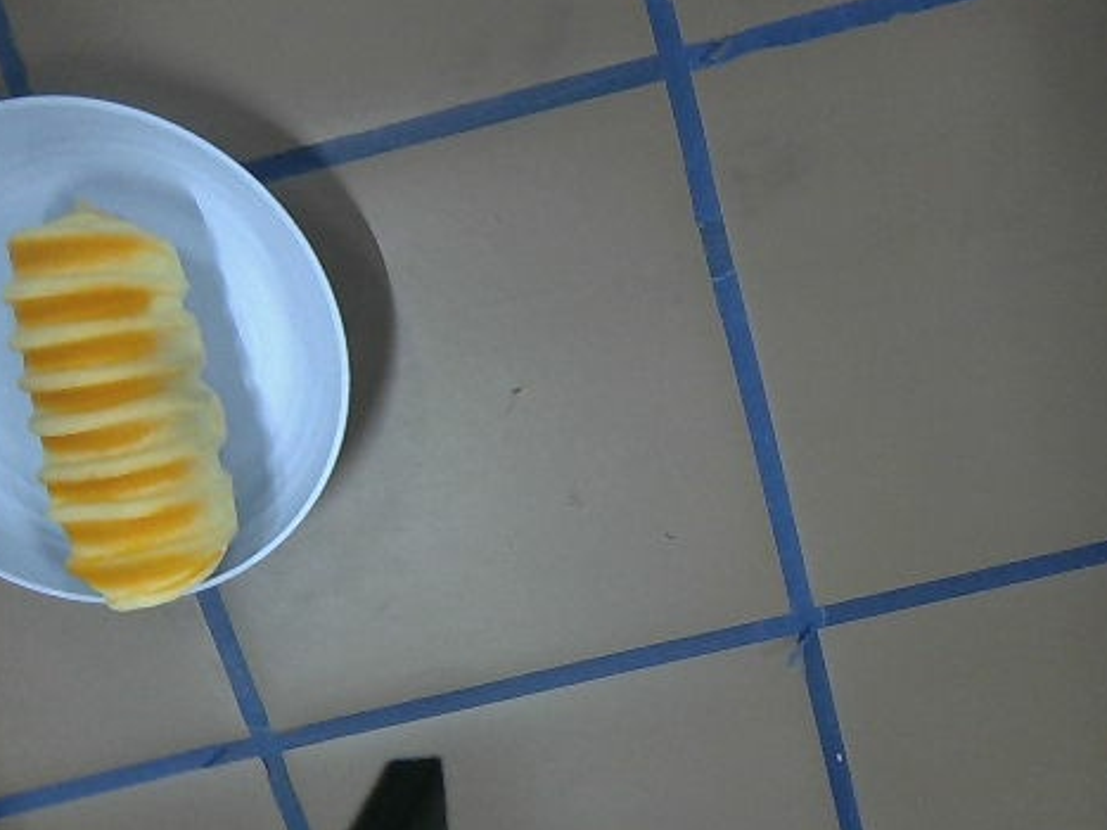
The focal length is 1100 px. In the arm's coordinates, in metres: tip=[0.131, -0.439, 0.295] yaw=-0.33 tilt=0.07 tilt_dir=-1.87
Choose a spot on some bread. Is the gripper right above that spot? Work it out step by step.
Bread: pixel (122, 406)
Where the gripper would land: (721, 387)
Gap right in the picture ≈ -0.221 m
Gap up in the picture ≈ 0.007 m
Picture right, in the arm's axes = (cos(yaw), sin(yaw)) = (cos(-0.33), sin(-0.33)) = (0.946, -0.324)
Picture up, in the arm's axes = (-sin(yaw), cos(yaw)) = (0.324, 0.946)
Move = gap right × picture right + gap up × picture up = -0.221 × (0.946, -0.324) + 0.007 × (0.324, 0.946) = (-0.207, 0.078) m
New position = tip + move = (0.131, -0.439) + (-0.207, 0.078) = (-0.076, -0.361) m
Distance to move = √((-0.207)² + 0.078²) = 0.221 m
Lined up (within 0.02 m)? 0.221 ≥ 0.02, so no
